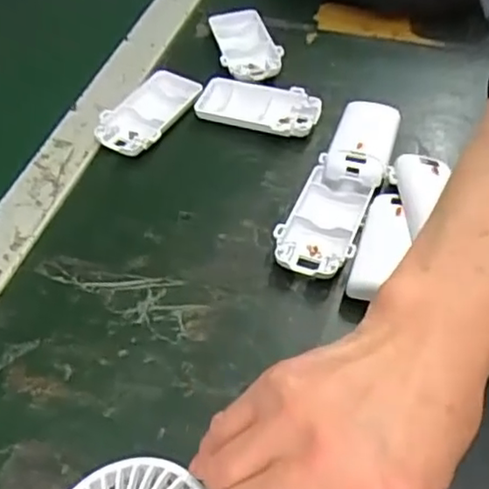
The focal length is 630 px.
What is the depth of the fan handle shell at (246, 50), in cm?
55.0
